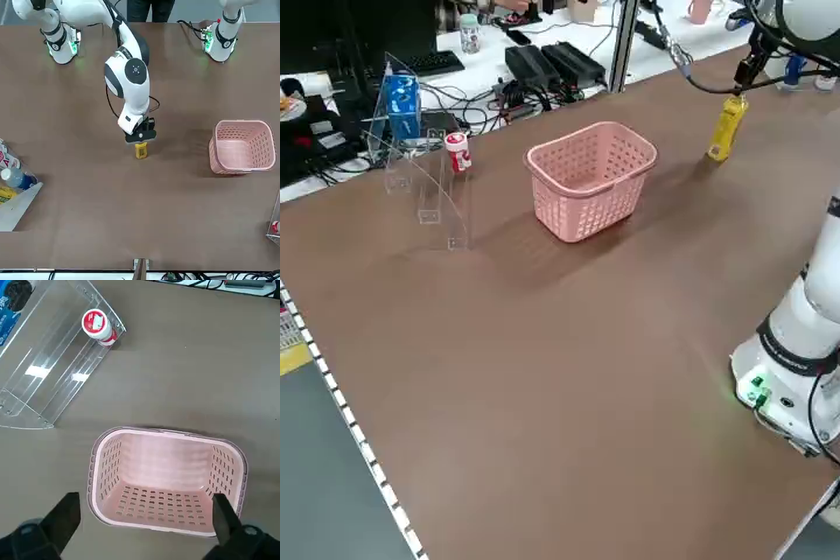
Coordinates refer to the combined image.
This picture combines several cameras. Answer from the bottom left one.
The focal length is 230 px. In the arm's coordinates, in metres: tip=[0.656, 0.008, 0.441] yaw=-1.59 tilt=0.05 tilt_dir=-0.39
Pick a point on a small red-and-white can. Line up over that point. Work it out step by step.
Small red-and-white can: pixel (97, 327)
Where the gripper would land: (156, 429)
Offset right in the picture: about -0.116 m
Offset up in the picture: about 0.220 m
Picture right, in the arm's axes = (cos(yaw), sin(yaw)) = (cos(-1.59), sin(-1.59)) = (-0.019, -1.000)
Picture up, in the arm's axes = (-sin(yaw), cos(yaw)) = (1.000, -0.019)
Move = offset right * picture right + offset up * picture up = -0.116 * (-0.019, -1.000) + 0.220 * (1.000, -0.019) = (0.222, 0.112) m
Target = tip + move = (0.656, 0.008) + (0.222, 0.112) = (0.878, 0.120) m
Length of the move = sqrt(0.222^2 + 0.112^2) = 0.249 m
Lined up to begin with (within 0.02 m)? 0.249 >= 0.02, so no
